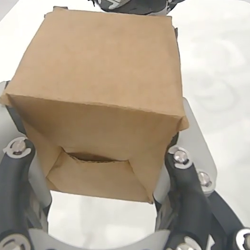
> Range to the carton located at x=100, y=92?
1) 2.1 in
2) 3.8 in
2) 3.8 in
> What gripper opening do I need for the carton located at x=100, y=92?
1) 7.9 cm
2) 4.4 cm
1) 7.9 cm
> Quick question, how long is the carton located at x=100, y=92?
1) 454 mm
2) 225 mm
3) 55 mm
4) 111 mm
4) 111 mm
